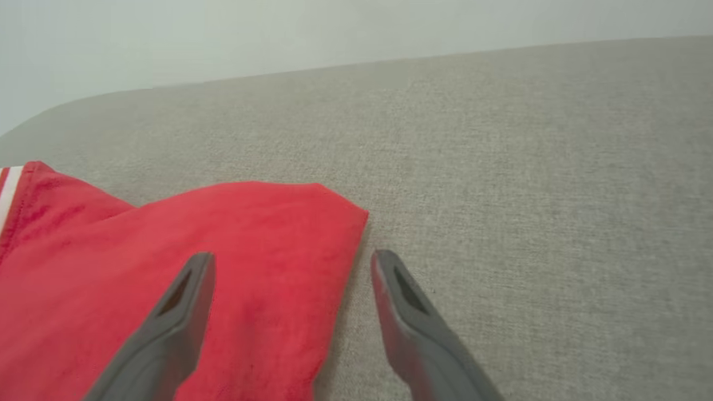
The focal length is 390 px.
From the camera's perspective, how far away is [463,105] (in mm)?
248

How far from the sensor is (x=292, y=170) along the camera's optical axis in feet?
0.749

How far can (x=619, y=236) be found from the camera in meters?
0.150

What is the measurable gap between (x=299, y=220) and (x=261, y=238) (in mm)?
18

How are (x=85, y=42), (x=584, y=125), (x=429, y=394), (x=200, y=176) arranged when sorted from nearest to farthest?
(x=429, y=394) < (x=584, y=125) < (x=200, y=176) < (x=85, y=42)

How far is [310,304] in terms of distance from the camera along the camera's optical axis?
140 mm

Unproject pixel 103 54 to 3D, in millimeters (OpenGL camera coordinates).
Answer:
(-423, 246, -636)

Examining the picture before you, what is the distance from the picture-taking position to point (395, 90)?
0.286 meters

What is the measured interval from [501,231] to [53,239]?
0.216 metres

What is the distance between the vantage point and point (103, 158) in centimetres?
30.9

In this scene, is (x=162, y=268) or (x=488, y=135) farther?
(x=488, y=135)

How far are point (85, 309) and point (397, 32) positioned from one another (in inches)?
18.82

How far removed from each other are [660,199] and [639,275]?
4.0cm

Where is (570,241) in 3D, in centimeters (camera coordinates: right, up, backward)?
(7.8, -1.6, -15.2)

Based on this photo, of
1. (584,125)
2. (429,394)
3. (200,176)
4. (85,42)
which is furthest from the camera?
(85,42)

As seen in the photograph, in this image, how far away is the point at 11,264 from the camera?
17.8 centimetres

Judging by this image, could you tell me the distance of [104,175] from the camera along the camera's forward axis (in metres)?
0.282

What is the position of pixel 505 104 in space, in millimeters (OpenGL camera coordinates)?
(82, 53, -239)

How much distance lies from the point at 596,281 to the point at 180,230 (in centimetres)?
16.4

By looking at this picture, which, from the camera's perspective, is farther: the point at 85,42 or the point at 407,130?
the point at 85,42

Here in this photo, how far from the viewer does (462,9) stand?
0.491m

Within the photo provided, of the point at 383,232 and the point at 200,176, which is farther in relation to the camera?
the point at 200,176

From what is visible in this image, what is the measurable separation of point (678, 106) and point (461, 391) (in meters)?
0.205
